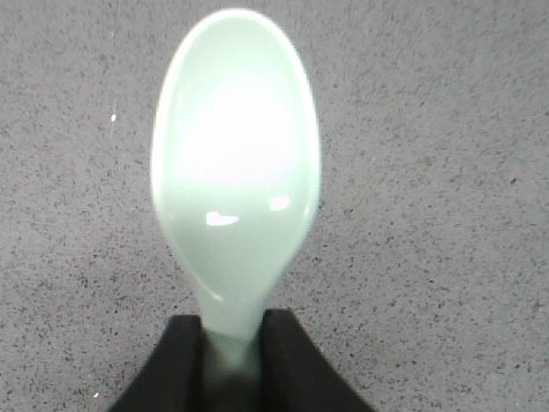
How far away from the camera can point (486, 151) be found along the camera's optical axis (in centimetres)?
45.3

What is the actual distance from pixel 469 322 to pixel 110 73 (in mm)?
323

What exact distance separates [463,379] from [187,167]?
323 millimetres

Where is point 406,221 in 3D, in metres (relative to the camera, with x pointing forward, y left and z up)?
(0.426, -0.095, -0.011)

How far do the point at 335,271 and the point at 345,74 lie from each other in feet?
0.536

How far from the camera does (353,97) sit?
0.459 meters

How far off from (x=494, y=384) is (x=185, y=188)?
1.092 ft

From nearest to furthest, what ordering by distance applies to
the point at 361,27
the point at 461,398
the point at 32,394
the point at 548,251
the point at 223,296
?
the point at 223,296 < the point at 32,394 < the point at 461,398 < the point at 548,251 < the point at 361,27

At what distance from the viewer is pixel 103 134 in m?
0.425

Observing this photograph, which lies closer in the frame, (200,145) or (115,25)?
(200,145)

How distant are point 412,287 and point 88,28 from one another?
12.67 inches

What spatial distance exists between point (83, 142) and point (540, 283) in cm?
34.3

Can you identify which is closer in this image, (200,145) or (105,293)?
(200,145)

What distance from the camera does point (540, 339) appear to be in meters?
0.404

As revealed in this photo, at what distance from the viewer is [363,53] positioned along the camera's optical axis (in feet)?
1.556

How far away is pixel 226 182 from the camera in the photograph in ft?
0.414

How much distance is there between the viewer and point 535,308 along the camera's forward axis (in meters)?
0.412

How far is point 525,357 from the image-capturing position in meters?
0.399

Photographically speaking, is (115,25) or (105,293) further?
(115,25)

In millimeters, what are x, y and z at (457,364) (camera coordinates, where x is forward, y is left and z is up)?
(393, -120, -105)

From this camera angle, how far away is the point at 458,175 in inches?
17.45

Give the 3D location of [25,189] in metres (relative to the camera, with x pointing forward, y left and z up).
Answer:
(0.403, 0.180, 0.012)

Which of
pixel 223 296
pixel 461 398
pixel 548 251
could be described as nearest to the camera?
pixel 223 296
